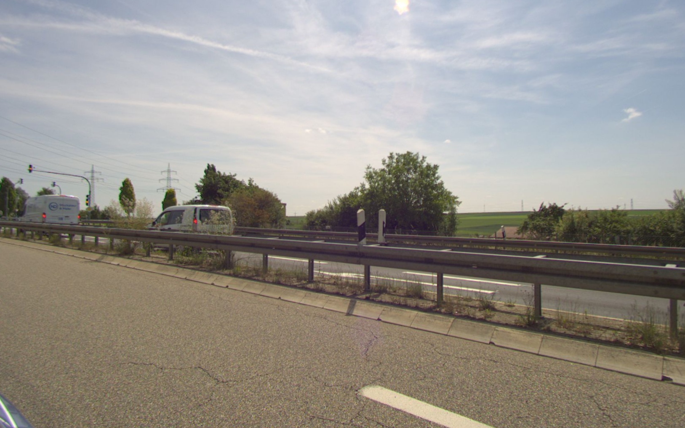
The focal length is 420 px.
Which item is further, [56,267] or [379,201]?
[379,201]

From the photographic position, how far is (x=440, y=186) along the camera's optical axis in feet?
130

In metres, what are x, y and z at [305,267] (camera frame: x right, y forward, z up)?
(-1.07, 12.28, -1.49)

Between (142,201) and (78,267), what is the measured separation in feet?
9.33

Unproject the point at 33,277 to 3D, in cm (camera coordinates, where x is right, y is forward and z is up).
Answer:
(-675, 914, -135)

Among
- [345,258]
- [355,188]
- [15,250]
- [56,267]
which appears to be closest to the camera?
[345,258]

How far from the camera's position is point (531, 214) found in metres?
46.1

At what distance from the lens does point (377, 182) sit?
39.8 m

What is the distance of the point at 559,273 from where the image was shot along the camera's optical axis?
190 inches

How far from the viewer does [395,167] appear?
131ft

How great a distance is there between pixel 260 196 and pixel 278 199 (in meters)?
1.65

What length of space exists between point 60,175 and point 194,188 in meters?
21.5

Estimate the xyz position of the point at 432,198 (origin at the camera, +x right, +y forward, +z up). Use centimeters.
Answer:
(835, 3922, 141)

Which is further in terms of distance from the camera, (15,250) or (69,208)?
(69,208)

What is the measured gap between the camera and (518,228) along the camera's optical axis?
4899 cm

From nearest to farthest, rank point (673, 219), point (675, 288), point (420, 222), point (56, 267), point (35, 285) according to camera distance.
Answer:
point (675, 288), point (35, 285), point (56, 267), point (673, 219), point (420, 222)

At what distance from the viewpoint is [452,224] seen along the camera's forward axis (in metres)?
37.4

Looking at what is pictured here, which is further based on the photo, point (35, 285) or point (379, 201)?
point (379, 201)

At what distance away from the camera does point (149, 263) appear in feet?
34.4

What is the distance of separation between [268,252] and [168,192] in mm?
65064

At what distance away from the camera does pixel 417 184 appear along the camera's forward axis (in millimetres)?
39128

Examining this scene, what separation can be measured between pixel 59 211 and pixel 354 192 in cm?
3104

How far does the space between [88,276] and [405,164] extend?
34311 mm
